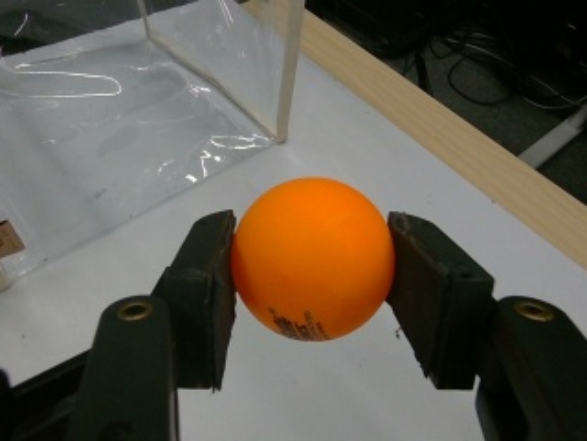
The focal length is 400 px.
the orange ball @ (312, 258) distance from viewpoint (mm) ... 71
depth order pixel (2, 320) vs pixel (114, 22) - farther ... pixel (114, 22)
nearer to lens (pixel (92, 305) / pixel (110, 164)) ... pixel (92, 305)
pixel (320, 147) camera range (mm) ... 365
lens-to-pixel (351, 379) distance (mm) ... 254
